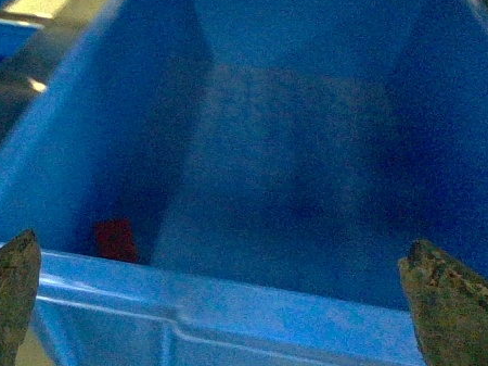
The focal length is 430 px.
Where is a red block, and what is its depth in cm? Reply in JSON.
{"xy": [116, 238], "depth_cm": 36.9}
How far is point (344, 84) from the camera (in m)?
0.611
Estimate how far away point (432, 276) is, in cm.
8.8
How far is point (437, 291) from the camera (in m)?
0.086
